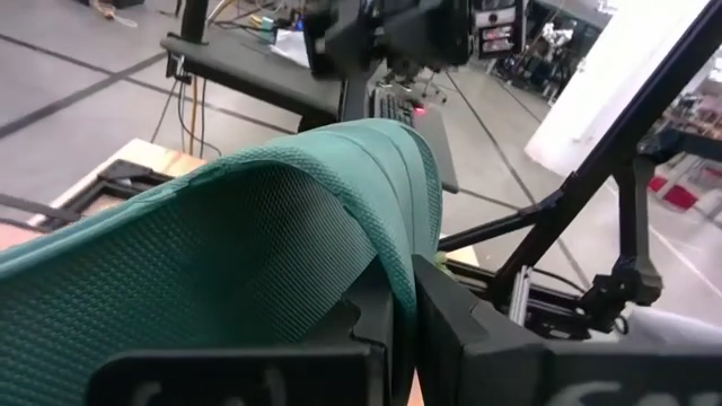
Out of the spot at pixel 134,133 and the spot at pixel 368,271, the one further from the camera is the spot at pixel 134,133.
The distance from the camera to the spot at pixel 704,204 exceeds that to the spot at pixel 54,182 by 2.95 m.
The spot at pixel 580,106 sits 3.81 m from the camera.
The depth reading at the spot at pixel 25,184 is 1.59 m.
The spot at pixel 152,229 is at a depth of 0.09 m.
